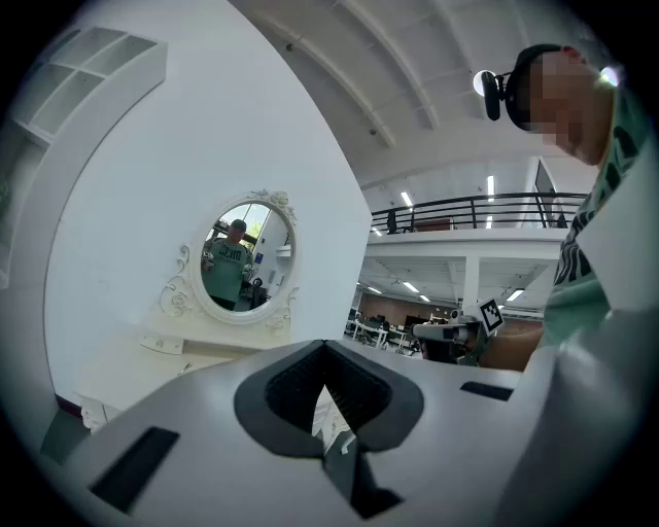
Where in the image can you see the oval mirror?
[247, 256]

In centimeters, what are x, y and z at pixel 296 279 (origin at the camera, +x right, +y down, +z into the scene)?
(-17.1, 9.0, 85.0)

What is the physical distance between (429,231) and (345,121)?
3.429 meters

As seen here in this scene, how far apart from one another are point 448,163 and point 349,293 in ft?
14.210

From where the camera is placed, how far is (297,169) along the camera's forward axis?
32.96 inches

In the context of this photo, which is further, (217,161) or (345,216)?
(345,216)

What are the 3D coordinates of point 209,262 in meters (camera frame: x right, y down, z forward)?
(-0.516, -0.001, 0.591)

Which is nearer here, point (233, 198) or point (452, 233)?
point (233, 198)

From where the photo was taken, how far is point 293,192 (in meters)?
0.833

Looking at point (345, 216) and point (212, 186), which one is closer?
point (212, 186)

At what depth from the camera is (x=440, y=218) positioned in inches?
109.18

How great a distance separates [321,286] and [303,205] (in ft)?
1.719

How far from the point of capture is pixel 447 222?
2.619 meters

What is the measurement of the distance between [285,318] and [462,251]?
283.9 centimetres

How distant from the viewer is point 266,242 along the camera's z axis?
78.0cm

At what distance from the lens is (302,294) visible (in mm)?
902

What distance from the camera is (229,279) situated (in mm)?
657

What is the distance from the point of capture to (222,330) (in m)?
0.595
